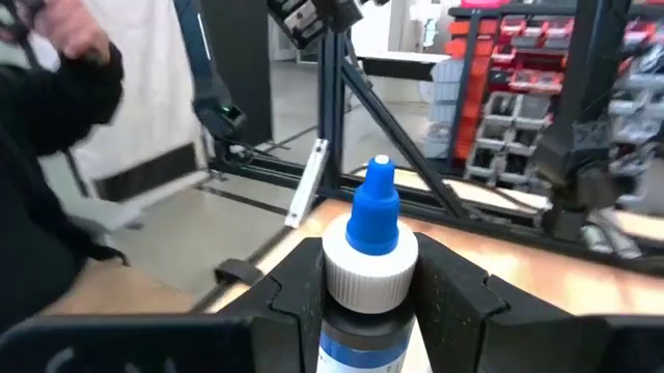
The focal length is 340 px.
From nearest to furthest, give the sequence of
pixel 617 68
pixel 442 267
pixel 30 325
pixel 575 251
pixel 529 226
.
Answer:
pixel 30 325
pixel 442 267
pixel 617 68
pixel 575 251
pixel 529 226

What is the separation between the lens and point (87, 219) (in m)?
0.51

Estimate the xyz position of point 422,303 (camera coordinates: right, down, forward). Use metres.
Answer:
(0.024, 0.031, 0.090)

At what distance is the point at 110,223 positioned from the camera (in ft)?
1.66

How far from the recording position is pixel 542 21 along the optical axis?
1.81 metres

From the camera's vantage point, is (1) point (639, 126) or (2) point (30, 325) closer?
(2) point (30, 325)

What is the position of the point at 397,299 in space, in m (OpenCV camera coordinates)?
(0.017, 0.030, 0.089)

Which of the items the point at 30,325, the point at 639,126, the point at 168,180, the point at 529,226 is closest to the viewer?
the point at 30,325

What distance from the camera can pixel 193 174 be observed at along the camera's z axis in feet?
8.32

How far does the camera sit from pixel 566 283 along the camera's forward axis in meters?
0.41

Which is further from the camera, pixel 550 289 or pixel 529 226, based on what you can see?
pixel 529 226

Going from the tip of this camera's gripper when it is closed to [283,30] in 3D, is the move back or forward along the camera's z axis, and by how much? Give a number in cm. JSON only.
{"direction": "forward", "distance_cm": 19.6}

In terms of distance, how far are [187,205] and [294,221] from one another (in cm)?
189.9

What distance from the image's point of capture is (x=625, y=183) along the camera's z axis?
5.712 ft

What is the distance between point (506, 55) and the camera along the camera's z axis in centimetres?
192.8

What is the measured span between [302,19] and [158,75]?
216.1 cm

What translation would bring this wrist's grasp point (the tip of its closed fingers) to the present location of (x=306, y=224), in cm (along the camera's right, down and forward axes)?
(-5.2, 3.9, 41.4)

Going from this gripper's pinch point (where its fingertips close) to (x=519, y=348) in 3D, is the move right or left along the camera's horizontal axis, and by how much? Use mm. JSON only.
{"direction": "right", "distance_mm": 18}

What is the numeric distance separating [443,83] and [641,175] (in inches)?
48.38

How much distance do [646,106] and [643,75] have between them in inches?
5.70

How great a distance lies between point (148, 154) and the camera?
216.3cm

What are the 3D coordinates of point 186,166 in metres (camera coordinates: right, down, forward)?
(-1.086, -0.158, 2.463)

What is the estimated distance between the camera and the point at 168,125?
2236 mm

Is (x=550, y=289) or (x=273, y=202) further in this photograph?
(x=273, y=202)

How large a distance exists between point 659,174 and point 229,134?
9.576 feet

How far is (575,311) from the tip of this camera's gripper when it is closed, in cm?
38.9

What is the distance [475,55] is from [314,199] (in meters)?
1.96
